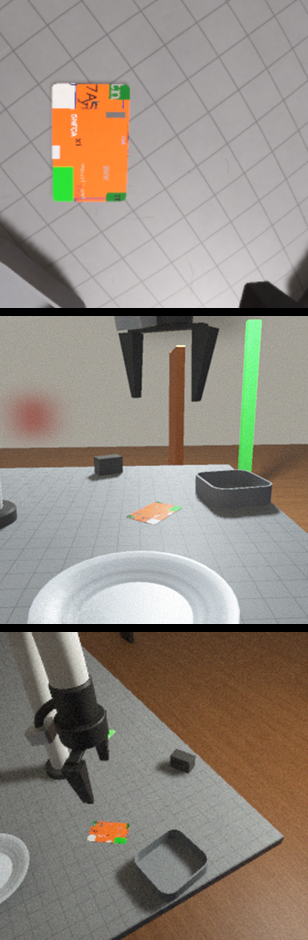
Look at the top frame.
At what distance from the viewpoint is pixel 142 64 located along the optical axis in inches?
10.32

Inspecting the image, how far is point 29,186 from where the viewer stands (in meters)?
0.266

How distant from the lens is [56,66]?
250mm

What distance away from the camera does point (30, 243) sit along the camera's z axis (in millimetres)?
277

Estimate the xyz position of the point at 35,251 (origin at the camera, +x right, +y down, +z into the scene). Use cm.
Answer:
(-9.0, 7.7, 28.0)

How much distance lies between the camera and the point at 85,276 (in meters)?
0.294

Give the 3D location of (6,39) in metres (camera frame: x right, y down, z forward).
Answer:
(-0.098, -0.079, 0.238)

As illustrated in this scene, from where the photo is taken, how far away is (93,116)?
26.3 cm

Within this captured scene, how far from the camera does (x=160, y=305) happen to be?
31.6cm

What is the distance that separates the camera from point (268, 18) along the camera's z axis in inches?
10.78

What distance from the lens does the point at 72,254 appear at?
287mm
